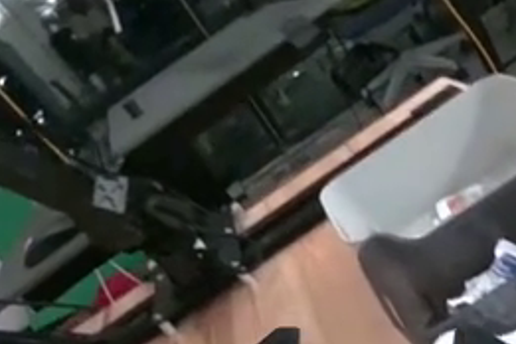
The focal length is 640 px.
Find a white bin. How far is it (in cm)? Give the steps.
Position in the image: (477, 141)
Opposite edges: (420, 121), (465, 189)
Apparent size = sqrt((465 - 420)**2 + (189 - 121)**2) = 82 px
Real size ~ 7.7 cm
Depth = focal length * real size / apparent size = 640 * 7.7 / 82 = 60.1 cm
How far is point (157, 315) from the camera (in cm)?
72.8
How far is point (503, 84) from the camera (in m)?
0.559
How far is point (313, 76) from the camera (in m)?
3.763
